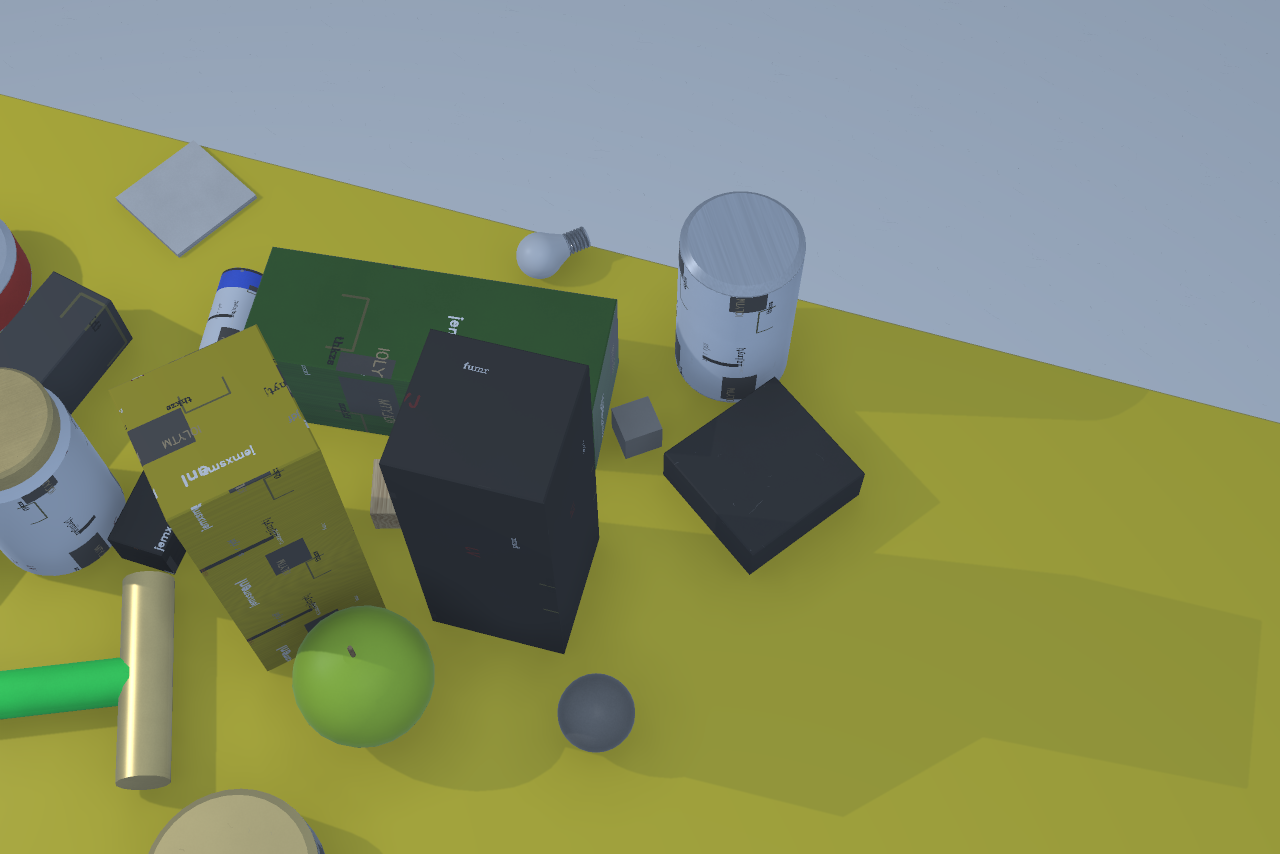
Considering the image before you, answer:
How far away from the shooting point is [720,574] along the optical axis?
0.841 m

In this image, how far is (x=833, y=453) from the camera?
842 millimetres

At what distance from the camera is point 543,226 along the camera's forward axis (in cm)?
208.0

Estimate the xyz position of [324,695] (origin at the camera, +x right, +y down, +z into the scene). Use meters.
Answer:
(-0.154, 0.131, 0.748)

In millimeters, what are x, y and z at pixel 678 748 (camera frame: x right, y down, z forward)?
(20, 167, 796)

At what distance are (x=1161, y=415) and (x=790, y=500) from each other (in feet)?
0.760

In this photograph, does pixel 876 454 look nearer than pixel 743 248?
No

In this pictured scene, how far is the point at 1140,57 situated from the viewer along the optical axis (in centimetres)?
221.5

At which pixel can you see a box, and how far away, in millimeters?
(247,491), 654 millimeters

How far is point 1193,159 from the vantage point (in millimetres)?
2131

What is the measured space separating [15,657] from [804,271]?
1386 mm

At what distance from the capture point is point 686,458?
84.1 cm

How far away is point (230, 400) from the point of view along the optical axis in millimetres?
667

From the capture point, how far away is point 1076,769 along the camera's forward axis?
2.595 ft

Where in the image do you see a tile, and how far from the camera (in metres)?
(186, 198), 0.952 metres

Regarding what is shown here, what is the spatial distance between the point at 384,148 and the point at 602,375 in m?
1.403

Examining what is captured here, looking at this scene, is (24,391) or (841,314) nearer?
(24,391)

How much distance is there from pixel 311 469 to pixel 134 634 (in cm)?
19.9

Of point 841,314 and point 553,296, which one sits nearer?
point 553,296
